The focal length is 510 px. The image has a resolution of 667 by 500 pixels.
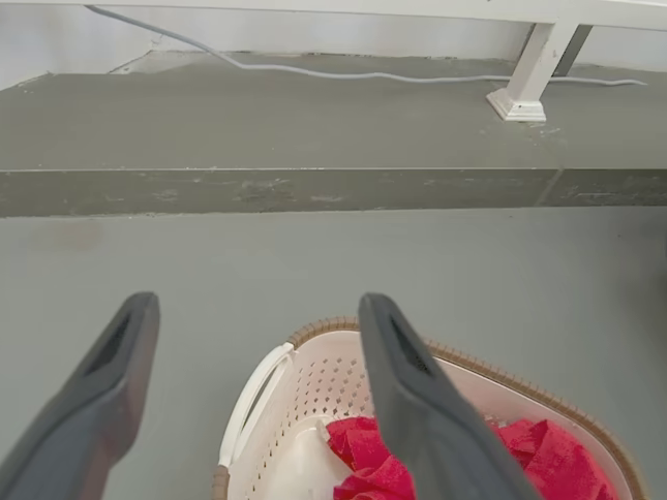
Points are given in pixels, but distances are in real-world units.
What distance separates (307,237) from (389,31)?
49.4 cm

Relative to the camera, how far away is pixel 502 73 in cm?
99.9

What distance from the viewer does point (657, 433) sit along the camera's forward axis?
23.17 inches

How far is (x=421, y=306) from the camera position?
647 millimetres

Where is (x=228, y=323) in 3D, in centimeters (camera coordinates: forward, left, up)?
(57.3, 12.1, -8.5)

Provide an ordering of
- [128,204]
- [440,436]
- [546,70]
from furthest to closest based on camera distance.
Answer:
[546,70] > [128,204] > [440,436]

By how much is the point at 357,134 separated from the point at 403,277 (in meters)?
0.226

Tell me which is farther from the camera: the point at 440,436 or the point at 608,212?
the point at 608,212

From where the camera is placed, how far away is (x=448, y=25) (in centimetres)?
99.0

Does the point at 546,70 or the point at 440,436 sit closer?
the point at 440,436

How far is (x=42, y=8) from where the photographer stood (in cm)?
67.9

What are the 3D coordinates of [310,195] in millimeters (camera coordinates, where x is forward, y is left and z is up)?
(710, 33, 75)

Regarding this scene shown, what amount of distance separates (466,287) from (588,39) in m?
0.642

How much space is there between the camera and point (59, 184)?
23.59 inches

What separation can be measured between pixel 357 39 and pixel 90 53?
1.559 feet

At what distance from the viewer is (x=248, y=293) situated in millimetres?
609

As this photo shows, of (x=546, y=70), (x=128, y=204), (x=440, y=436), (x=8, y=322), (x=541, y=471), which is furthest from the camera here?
(x=546, y=70)

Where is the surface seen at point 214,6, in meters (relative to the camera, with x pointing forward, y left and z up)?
(0.617, 0.145, 0.298)

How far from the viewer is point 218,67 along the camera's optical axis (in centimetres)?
82.8

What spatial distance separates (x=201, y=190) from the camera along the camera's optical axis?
0.659 m

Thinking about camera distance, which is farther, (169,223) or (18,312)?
(169,223)

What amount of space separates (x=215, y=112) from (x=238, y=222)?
0.579ft

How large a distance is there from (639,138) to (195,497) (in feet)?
2.810
